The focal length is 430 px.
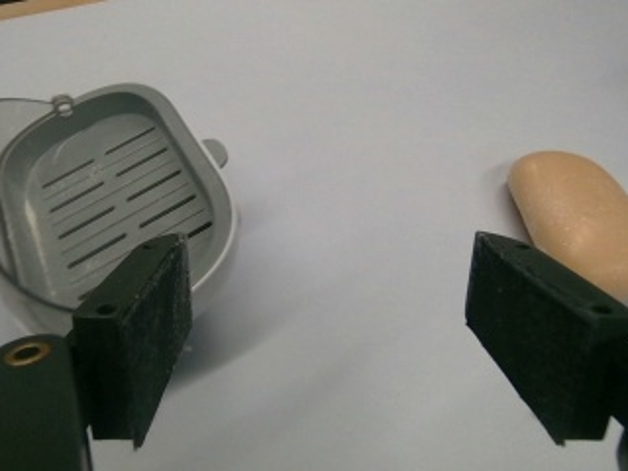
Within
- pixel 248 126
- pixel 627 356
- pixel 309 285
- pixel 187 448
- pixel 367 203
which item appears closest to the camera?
pixel 627 356

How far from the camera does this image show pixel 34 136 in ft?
0.616

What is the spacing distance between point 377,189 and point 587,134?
0.529 ft

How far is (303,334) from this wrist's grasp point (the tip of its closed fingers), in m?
0.079

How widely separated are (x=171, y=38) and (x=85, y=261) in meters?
0.232

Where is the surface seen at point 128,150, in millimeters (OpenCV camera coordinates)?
(-85, -39, 189)

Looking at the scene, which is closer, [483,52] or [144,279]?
[144,279]

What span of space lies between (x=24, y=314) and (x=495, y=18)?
42.7cm

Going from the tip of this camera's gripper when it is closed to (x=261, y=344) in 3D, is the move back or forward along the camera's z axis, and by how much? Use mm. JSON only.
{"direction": "forward", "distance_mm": 65}

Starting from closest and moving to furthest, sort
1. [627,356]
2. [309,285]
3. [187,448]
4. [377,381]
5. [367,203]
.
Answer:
[627,356]
[187,448]
[377,381]
[309,285]
[367,203]

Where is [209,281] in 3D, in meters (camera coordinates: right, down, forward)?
(-0.036, 0.016, 0.143)

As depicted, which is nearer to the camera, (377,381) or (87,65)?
(377,381)

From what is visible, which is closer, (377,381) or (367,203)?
(377,381)

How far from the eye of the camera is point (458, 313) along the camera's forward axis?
0.656 ft

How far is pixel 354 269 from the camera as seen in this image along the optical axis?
20.8 centimetres

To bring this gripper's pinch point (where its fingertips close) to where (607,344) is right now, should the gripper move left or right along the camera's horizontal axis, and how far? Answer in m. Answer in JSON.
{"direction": "right", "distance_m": 0.044}

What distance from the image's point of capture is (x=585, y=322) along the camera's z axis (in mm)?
70

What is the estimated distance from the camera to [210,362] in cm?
17.2

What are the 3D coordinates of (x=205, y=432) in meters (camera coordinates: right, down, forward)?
(-0.041, 0.073, 0.155)

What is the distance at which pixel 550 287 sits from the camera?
0.258 feet

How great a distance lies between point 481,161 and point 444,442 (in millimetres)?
170

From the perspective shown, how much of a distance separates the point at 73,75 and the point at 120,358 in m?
0.289

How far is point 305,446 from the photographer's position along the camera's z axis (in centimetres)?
15.7

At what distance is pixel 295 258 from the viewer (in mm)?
209

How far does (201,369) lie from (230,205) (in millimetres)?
69

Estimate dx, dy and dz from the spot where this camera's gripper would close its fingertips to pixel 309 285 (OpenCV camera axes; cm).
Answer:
(-0.4, 1.6, 8.6)

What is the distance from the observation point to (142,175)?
0.181 metres
